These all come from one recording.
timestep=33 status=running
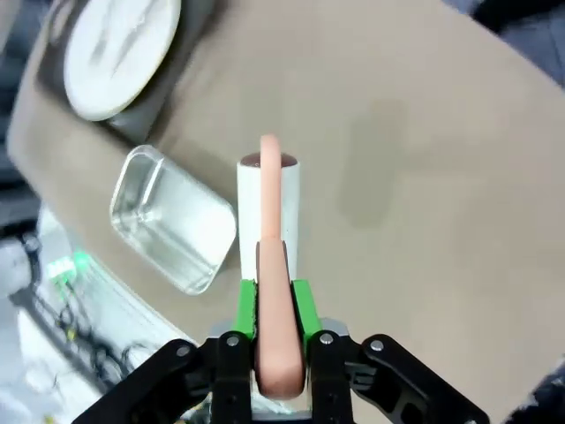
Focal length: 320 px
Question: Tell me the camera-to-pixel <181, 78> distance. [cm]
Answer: About 40.6 cm

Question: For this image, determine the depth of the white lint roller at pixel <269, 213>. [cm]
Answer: About 19.4 cm

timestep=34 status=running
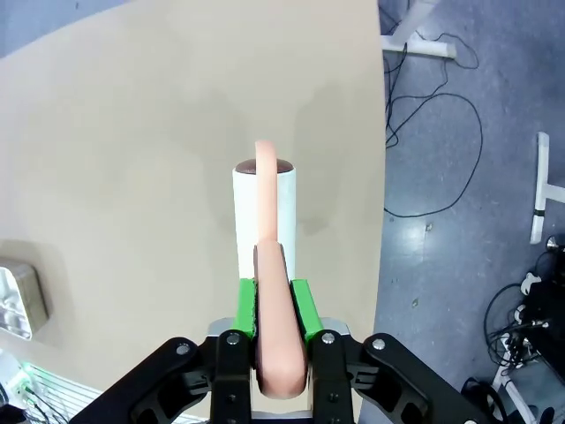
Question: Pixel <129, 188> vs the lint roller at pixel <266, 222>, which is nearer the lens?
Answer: The lint roller at pixel <266, 222>

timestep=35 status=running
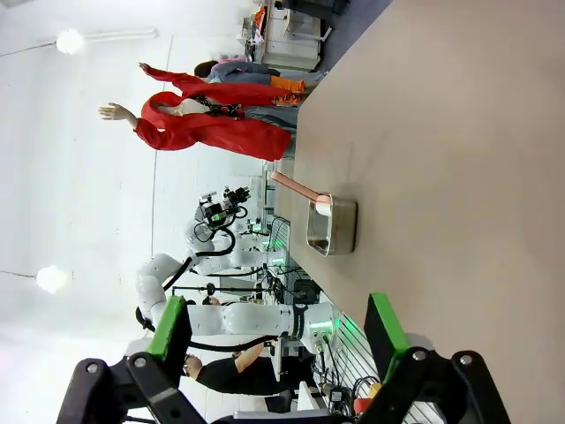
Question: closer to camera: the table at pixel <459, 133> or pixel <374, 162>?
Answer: The table at pixel <459, 133>

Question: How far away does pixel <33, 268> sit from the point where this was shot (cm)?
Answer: About 387.9 cm

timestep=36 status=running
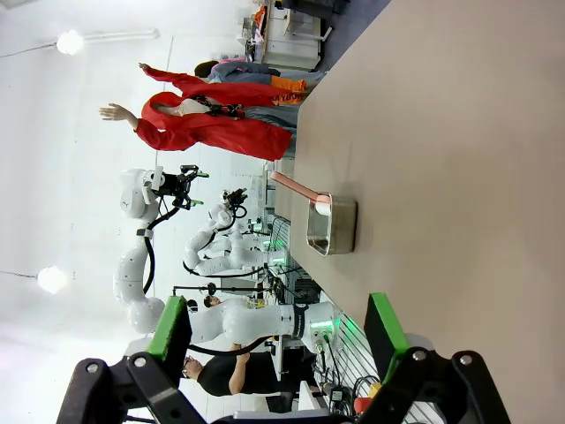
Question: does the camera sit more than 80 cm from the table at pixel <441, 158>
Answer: No

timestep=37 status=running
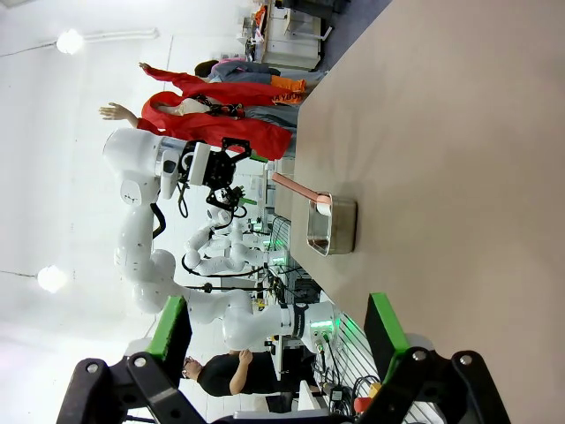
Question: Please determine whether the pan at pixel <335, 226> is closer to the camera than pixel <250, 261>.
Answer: Yes

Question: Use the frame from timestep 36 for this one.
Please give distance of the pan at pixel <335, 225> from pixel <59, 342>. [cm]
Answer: About 532.3 cm

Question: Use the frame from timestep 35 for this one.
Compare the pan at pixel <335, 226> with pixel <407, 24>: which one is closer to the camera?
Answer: Pixel <407, 24>

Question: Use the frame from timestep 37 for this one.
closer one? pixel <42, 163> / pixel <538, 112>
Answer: Pixel <538, 112>

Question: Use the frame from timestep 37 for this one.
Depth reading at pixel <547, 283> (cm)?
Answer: About 19.2 cm

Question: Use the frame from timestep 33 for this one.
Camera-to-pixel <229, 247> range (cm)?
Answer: About 38.0 cm

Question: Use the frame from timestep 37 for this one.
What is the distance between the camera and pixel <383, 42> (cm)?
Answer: About 50.2 cm

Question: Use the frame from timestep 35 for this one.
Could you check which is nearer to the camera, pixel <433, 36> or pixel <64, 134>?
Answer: Pixel <433, 36>

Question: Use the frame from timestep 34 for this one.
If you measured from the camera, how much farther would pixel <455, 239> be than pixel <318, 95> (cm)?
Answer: About 82.0 cm

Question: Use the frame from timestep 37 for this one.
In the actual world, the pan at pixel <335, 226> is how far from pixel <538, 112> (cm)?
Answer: About 42.8 cm

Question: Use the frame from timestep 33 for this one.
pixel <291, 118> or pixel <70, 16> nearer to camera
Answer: Pixel <291, 118>

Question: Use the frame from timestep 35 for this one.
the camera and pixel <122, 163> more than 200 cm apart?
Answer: Yes

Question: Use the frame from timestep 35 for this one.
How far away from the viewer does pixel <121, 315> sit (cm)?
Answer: About 437.1 cm

